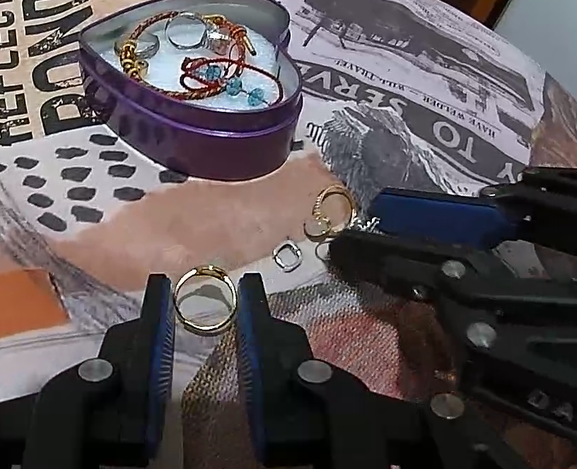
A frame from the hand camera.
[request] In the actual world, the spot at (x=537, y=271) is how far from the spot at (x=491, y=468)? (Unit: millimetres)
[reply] approximately 144 mm
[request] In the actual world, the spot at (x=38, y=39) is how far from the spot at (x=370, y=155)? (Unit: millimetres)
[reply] approximately 186 mm
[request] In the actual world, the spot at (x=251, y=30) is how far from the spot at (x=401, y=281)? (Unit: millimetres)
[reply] approximately 135 mm
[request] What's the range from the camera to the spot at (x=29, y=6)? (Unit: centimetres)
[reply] approximately 19.7 cm
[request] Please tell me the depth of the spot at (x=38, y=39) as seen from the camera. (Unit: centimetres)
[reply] approximately 19.1 cm
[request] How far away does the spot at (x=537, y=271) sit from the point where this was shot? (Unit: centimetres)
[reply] approximately 17.8 cm
